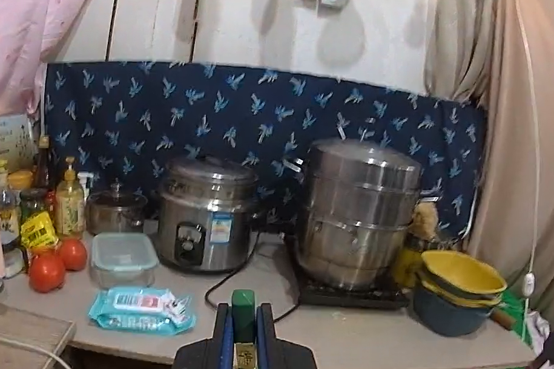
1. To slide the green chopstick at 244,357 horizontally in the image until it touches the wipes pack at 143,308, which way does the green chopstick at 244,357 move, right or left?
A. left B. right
A. left
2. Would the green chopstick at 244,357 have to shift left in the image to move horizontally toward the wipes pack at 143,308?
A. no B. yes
B. yes
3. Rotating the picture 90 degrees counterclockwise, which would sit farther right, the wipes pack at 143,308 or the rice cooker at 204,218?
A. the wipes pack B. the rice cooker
A. the wipes pack
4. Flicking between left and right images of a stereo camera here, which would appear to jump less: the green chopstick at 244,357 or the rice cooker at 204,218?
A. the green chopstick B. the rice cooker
B. the rice cooker
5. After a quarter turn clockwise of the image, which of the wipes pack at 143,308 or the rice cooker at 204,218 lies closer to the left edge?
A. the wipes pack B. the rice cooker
A. the wipes pack
